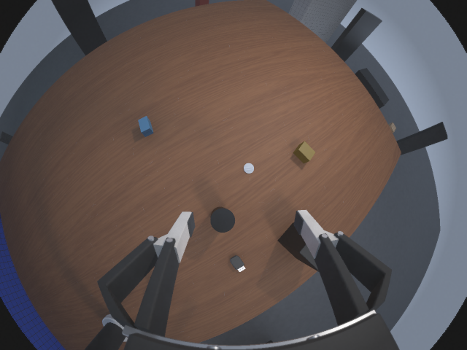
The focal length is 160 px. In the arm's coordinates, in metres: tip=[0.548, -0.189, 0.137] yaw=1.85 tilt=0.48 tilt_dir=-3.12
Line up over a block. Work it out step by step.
Block: at (304, 152)
Going straight down, the gripper lands at: (228, 210)
Offset right in the image ≈ 0.161 m
Offset up in the image ≈ 0.117 m
Image right, in the arm's axes = (cos(yaw), sin(yaw)) = (cos(1.85), sin(1.85)) = (-0.276, 0.961)
Image up, in the arm's axes = (-sin(yaw), cos(yaw)) = (-0.961, -0.276)
Move = offset right × image right + offset up × image up = 0.161 × (-0.276, 0.961) + 0.117 × (-0.961, -0.276) = (-0.157, 0.122) m
New position = tip + move = (0.548, -0.189) + (-0.157, 0.122) = (0.391, -0.067) m
Distance to move = √((-0.157)² + 0.122²) = 0.199 m
Lined up to begin with (within 0.02 m)? 0.199 ≥ 0.02, so no
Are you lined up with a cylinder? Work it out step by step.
Cylinder: at (222, 219)
Going straight down, the gripper lands at: (228, 210)
Offset right in the image ≈ -0.015 m
Offset up in the image ≈ -0.010 m
Image right, in the arm's axes = (cos(yaw), sin(yaw)) = (cos(1.85), sin(1.85)) = (-0.276, 0.961)
Image up, in the arm's axes = (-sin(yaw), cos(yaw)) = (-0.961, -0.276)
Move = offset right × image right + offset up × image up = -0.015 × (-0.276, 0.961) + (-0.010) × (-0.961, -0.276) = (0.014, -0.012) m
New position = tip + move = (0.548, -0.189) + (0.014, -0.012) = (0.562, -0.201) m
Distance to move = √(0.014² + (-0.012)²) = 0.018 m
Lined up (within 0.02 m)? 0.018 < 0.02, so yes
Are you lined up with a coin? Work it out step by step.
Coin: at (249, 168)
Going straight down, the gripper lands at: (228, 210)
Offset right in the image ≈ 0.043 m
Offset up in the image ≈ 0.084 m
Image right, in the arm's axes = (cos(yaw), sin(yaw)) = (cos(1.85), sin(1.85)) = (-0.276, 0.961)
Image up, in the arm's axes = (-sin(yaw), cos(yaw)) = (-0.961, -0.276)
Move = offset right × image right + offset up × image up = 0.043 × (-0.276, 0.961) + 0.084 × (-0.961, -0.276) = (-0.093, 0.018) m
New position = tip + move = (0.548, -0.189) + (-0.093, 0.018) = (0.455, -0.171) m
Distance to move = √((-0.093)² + 0.018²) = 0.095 m
Lined up (within 0.02 m)? 0.095 ≥ 0.02, so no
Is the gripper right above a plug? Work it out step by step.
Plug: at (237, 263)
Going straight down, the gripper lands at: (228, 210)
Offset right in the image ≈ 0.017 m
Offset up in the image ≈ -0.107 m
Image right, in the arm's axes = (cos(yaw), sin(yaw)) = (cos(1.85), sin(1.85)) = (-0.276, 0.961)
Image up, in the arm's axes = (-sin(yaw), cos(yaw)) = (-0.961, -0.276)
Move = offset right × image right + offset up × image up = 0.017 × (-0.276, 0.961) + (-0.107) × (-0.961, -0.276) = (0.098, 0.046) m
New position = tip + move = (0.548, -0.189) + (0.098, 0.046) = (0.646, -0.143) m
Distance to move = √(0.098² + 0.046²) = 0.108 m
Lined up (within 0.02 m)? 0.108 ≥ 0.02, so no
